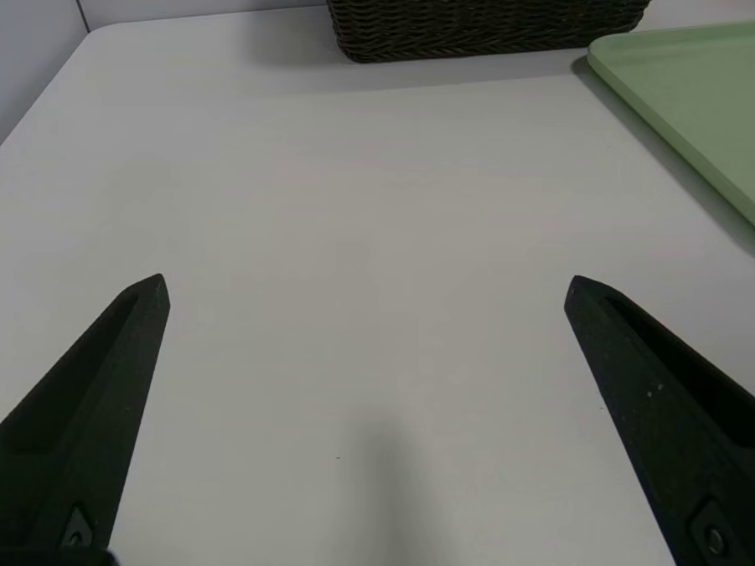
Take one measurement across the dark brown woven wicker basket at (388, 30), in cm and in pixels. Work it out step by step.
Physical size ≈ 22.6 cm
Opposite edges: (335, 31), (624, 31)
Size in pixels = 624 - 335 = 289 px
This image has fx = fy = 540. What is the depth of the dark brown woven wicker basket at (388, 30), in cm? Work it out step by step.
Distance from the camera = focal length × physical size / size in pixels = 540 × 22.6 / 289 = 42.2 cm
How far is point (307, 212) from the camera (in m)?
0.30
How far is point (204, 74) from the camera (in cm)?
44.9
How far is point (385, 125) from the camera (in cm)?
36.5
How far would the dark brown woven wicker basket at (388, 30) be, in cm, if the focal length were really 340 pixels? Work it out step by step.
Distance from the camera = focal length × physical size / size in pixels = 340 × 22.6 / 289 = 26.6 cm
